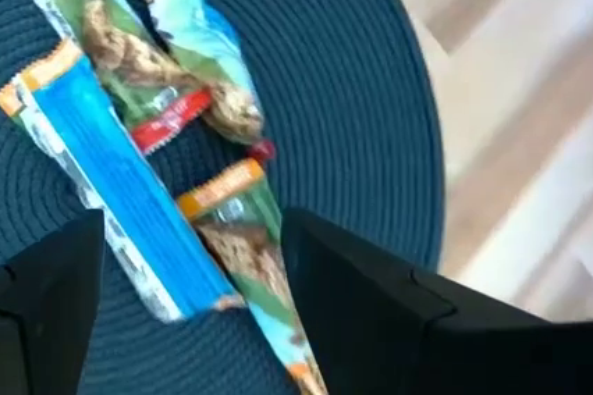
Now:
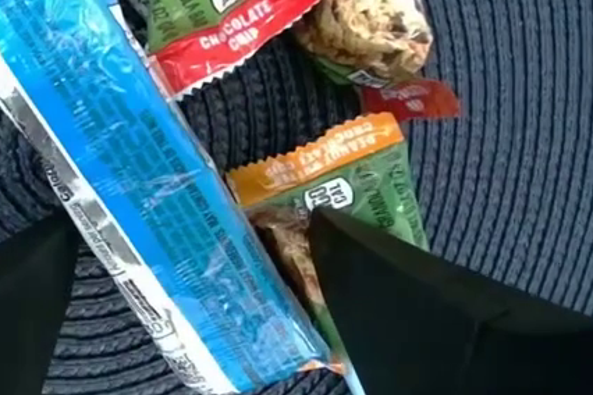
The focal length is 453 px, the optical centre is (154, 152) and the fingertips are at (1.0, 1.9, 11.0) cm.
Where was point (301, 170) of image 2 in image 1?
[214, 195]
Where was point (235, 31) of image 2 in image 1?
[169, 119]
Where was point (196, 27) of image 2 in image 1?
[149, 119]
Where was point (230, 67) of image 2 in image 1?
[168, 138]
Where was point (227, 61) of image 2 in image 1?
[167, 135]
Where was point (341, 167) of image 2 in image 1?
[235, 192]
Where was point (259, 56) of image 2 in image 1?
[186, 130]
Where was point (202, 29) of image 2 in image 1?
[151, 120]
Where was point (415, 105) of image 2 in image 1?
[265, 152]
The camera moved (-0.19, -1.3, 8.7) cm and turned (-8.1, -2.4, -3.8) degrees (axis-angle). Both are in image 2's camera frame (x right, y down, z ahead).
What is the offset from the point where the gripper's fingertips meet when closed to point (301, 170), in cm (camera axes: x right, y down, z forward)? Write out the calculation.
Match in image 1: (214, 195)
Lens distortion: small
Corrected for the turn = (214, 195) rotated by (8.1, 2.4, 3.8) degrees = (232, 135)
Parallax in x = 232 - 301 = -69 px
Pixels from centre = 232 - 154 = 78 px
Depth = (focal length * move right - pixels from centre * move ahead) / parallax = (453 * (-0.19) - 78 * 8.7) / (-69) = (-86.07 - 678.6) / (-69) = -764.67 / (-69) = 11.1 cm
Right of the camera = (x - centre x) * depth / focal length = (301 - 154) * 11.1 / 453 = 3.6 cm
Down from the camera = (y - centre y) * depth / focal length = (170 - 152) * 11.1 / 453 = 0.4 cm
Offset = (right, down, depth) - fingertips = (3.6, 0.4, 11.1) - (1.0, 1.9, 11.0) = (2.6, -1.5, 0.1) cm
Would the fingertips close on that exact spot? maybe
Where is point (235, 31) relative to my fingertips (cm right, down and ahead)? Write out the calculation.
Match in image 1: (169, 119)
Lens distortion: small
Corrected for the turn = (169, 119) rotated by (8.1, 2.4, 3.8) degrees = (193, 55)
Parallax in x = 193 - 235 = -42 px
Pixels from centre = 193 - 154 = 39 px
Depth = (focal length * move right - pixels from centre * move ahead) / parallax = (453 * (-0.19) - 39 * 8.7) / (-42) = (-86.07 - 339.3) / (-42) = -425.37 / (-42) = 10.1 cm
Right of the camera = (x - centre x) * depth / focal length = (235 - 154) * 10.1 / 453 = 1.8 cm
Down from the camera = (y - centre y) * depth / focal length = (31 - 152) * 10.1 / 453 = -2.7 cm
Offset = (right, down, depth) - fingertips = (1.8, -2.7, 10.1) - (1.0, 1.9, 11.0) = (0.8, -4.6, -0.9) cm
Would the fingertips close on that exact spot? no
